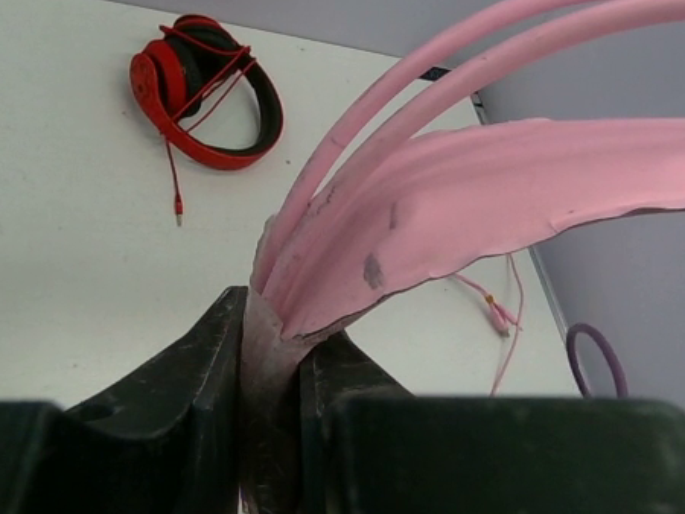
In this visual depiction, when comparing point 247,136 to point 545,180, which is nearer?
point 545,180

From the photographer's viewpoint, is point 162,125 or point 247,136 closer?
point 162,125

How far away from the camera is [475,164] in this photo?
0.333 feet

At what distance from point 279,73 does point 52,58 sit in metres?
0.296

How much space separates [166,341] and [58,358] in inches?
4.02

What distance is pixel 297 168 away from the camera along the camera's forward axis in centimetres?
76.3

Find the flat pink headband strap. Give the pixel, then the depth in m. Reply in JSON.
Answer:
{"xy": [509, 192], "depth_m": 0.097}

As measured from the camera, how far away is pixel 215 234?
2.169ft

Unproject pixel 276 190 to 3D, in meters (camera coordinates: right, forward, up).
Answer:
(-0.082, 0.730, 0.081)

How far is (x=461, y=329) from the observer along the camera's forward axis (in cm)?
79.6

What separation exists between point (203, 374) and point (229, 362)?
0.038 feet

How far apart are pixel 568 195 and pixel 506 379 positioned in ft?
2.457

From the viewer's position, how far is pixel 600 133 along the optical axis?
0.334 ft

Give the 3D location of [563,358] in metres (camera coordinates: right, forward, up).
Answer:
(0.313, 0.877, -0.143)

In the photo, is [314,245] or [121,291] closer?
[314,245]

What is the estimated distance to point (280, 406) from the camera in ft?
0.341

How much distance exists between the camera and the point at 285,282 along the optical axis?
0.350 ft

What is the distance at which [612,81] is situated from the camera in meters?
0.895
